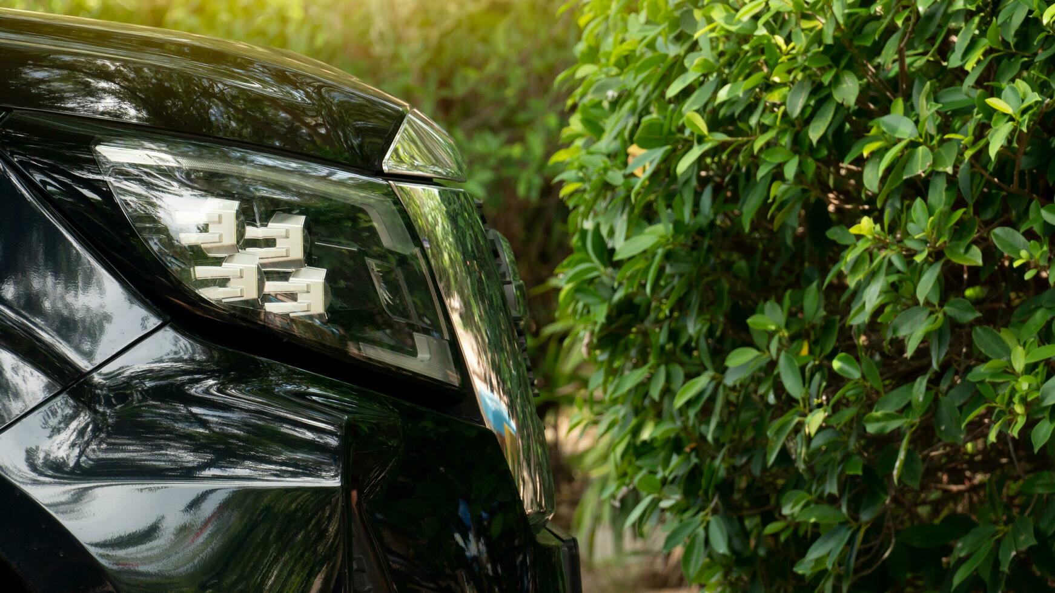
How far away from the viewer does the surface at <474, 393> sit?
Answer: From the lens, the surface at <474, 393> is about 185.6 centimetres away.
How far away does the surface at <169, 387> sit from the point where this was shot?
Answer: Along the camera's viewing axis, the surface at <169, 387> is 165.8 centimetres out.
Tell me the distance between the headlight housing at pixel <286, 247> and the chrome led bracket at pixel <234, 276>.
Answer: Between the headlight housing at pixel <286, 247> and the chrome led bracket at pixel <234, 276>, the distance is 7.3 centimetres.
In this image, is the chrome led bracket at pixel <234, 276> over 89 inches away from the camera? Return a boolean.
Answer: False
